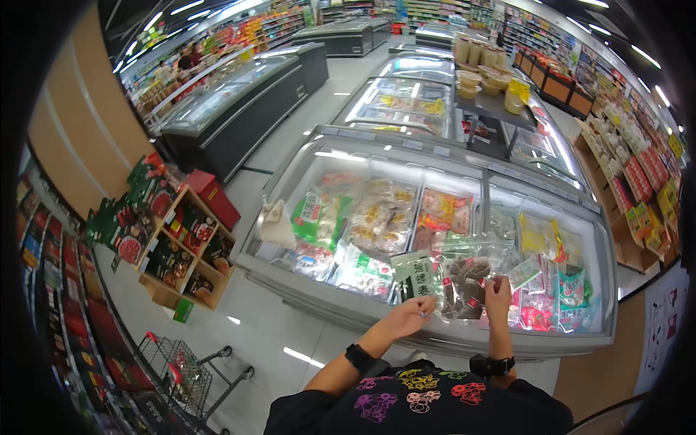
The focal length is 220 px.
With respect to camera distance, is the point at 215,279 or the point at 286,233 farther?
the point at 215,279

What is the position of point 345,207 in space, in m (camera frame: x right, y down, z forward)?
(-0.049, -0.046, 1.043)

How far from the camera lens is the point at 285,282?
29.30 inches

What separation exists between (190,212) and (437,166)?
157.3 centimetres

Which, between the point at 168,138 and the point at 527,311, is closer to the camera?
the point at 527,311

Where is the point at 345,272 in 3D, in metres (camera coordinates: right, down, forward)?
(-0.039, 0.211, 0.839)

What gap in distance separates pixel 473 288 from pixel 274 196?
0.759 meters

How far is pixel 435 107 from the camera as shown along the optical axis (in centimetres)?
160.9

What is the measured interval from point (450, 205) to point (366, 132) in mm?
556

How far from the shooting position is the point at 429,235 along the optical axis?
3.372 feet

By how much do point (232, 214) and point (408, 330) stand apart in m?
1.830

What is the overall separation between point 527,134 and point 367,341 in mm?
1931

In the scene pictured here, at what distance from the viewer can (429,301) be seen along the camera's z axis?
400 mm

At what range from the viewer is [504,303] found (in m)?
0.363

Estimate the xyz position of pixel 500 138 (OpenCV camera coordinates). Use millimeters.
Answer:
(812, -438, 1010)

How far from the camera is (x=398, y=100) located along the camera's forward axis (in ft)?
5.576

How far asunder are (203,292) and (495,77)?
2.444m

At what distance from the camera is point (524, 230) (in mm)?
875

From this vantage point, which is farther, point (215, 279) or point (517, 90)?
point (215, 279)

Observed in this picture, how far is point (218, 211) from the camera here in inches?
60.70

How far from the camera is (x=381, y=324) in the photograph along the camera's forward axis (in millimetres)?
391

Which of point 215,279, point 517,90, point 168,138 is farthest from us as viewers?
point 168,138

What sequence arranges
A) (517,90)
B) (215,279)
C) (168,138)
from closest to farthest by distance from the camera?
(517,90), (215,279), (168,138)
